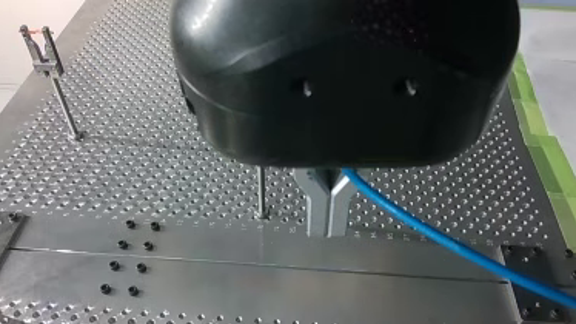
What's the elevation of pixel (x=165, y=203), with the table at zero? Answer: 0.0 inches
